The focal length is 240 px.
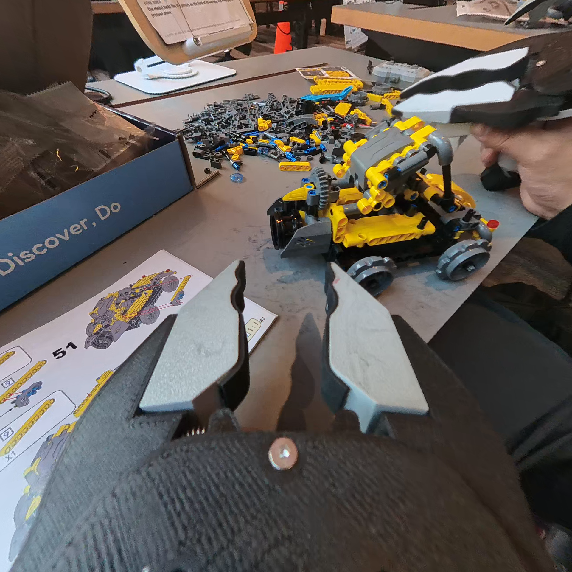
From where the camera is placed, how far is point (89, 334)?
164 mm

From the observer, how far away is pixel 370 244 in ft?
0.590

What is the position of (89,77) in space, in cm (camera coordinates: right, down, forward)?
(-99.9, -106.0, 121.8)

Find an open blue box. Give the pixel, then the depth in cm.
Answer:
[92,198], 18.9 cm

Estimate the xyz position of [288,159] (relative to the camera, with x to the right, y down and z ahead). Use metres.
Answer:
(0.003, -0.168, 0.319)

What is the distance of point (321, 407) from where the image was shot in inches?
5.64

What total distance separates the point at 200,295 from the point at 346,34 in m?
3.915

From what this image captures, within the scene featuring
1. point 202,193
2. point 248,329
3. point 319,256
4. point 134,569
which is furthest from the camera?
point 202,193

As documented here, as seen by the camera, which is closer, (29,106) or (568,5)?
(29,106)

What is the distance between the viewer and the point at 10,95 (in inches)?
8.57

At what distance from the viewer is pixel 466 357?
0.261m

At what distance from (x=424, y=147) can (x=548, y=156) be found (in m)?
0.160

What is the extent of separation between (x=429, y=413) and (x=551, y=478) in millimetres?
245

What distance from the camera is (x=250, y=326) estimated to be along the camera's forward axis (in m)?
0.172

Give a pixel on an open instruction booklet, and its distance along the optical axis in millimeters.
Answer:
(123, 313), 176 millimeters

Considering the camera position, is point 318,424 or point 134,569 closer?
point 134,569

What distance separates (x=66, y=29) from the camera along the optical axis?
18.4 centimetres

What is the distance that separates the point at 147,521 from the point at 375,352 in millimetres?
66

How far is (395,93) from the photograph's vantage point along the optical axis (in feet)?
1.545
